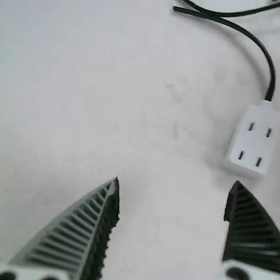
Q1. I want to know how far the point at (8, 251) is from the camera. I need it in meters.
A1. 0.23 m.

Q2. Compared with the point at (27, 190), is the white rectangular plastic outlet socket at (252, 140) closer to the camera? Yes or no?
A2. Yes.

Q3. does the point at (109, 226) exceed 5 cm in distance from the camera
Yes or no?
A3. Yes.

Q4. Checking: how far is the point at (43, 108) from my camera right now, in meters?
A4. 0.26 m.

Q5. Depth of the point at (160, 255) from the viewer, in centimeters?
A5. 20 cm.

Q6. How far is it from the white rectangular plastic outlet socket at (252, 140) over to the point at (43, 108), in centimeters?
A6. 19 cm.

